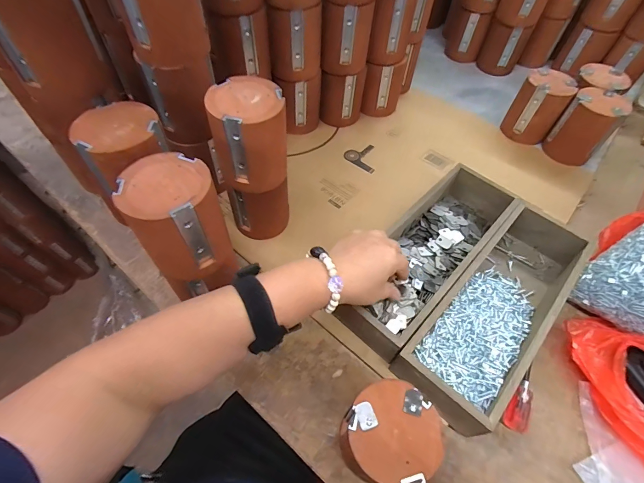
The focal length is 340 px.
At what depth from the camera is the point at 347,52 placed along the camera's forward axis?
19.75 inches

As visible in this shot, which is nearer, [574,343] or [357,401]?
[357,401]

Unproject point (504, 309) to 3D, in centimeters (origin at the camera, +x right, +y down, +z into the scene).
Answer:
(21.2, 7.9, 39.0)

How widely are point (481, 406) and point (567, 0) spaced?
2.429ft

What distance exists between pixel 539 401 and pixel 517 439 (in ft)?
0.175

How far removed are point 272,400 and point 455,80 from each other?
27.86 inches

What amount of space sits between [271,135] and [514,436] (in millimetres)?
410

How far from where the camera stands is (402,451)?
0.871 ft

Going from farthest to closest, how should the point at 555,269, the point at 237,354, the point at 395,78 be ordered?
the point at 395,78 → the point at 555,269 → the point at 237,354

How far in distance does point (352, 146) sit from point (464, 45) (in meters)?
0.377

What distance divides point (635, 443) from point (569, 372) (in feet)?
0.263

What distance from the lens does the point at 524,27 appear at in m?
0.639

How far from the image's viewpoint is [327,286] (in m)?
0.298

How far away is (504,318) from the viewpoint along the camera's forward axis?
38.0cm

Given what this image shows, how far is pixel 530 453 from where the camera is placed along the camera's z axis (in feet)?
1.156

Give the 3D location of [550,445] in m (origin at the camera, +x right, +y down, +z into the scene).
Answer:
(0.242, 0.216, 0.356)

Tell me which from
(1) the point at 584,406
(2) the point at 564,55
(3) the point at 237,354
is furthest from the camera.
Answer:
(2) the point at 564,55

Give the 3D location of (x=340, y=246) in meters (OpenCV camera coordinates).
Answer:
(0.018, 0.005, 0.340)

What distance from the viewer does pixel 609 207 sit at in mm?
546

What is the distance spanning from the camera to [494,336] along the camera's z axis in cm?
36.1

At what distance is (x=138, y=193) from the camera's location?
277 mm

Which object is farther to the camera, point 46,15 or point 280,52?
point 280,52

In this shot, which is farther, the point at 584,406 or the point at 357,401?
the point at 584,406
